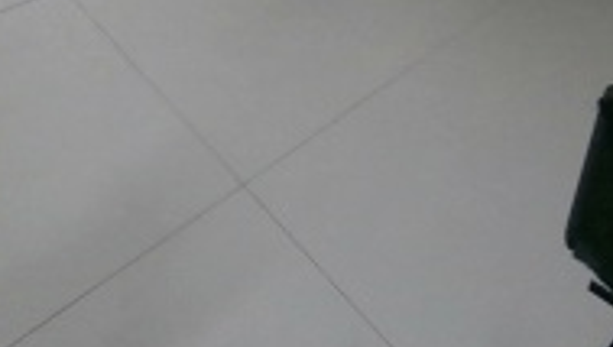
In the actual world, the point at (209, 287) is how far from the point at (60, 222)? Just about 1.8 inches.
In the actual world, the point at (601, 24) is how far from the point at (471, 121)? Just about 4.1 inches.
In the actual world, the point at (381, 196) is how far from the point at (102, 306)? Just about 3.9 inches.
